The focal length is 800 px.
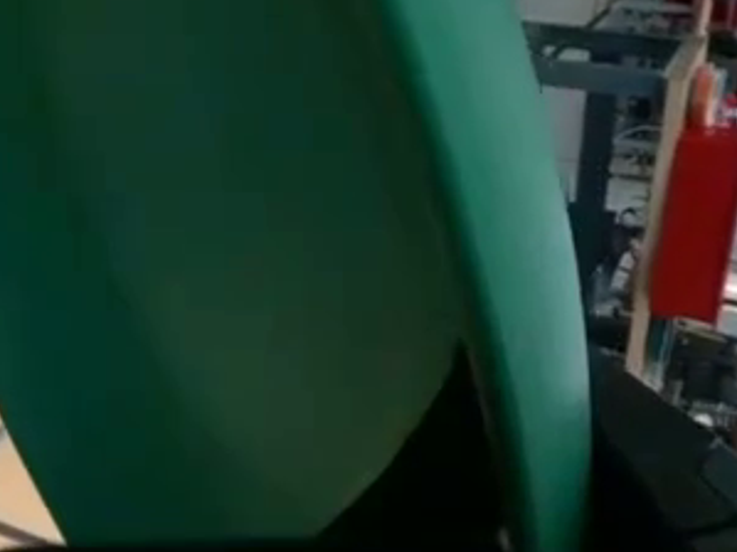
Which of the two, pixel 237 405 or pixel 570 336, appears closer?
pixel 570 336

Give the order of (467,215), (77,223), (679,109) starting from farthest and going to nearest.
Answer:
(679,109) → (77,223) → (467,215)

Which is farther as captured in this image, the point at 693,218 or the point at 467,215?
the point at 693,218

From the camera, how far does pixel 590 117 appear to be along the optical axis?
258.5 cm

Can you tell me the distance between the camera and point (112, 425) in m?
0.191

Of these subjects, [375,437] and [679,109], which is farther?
[679,109]

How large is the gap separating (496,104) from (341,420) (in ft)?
0.301

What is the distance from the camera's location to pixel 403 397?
0.130m

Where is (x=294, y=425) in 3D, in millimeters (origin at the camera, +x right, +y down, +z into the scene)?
(-14, 29, 158)

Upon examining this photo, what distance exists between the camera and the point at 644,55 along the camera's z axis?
2.382 meters

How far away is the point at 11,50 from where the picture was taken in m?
0.169

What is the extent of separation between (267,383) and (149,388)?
0.126ft

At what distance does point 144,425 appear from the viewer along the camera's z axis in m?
0.188

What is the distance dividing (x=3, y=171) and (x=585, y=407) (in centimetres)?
15.2

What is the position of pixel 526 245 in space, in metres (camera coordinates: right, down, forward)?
(0.013, -0.003, 0.066)

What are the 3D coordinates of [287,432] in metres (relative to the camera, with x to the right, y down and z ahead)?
(-0.015, 0.030, 0.161)

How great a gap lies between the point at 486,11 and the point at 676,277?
224.7 centimetres

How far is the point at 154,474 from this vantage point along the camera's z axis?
0.618 ft

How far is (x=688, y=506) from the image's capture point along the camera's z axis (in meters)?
0.062

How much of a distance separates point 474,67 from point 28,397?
0.539ft

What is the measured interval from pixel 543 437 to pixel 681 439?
1.6 centimetres

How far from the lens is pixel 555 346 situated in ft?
0.228

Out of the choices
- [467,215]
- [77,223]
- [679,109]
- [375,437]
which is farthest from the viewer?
[679,109]
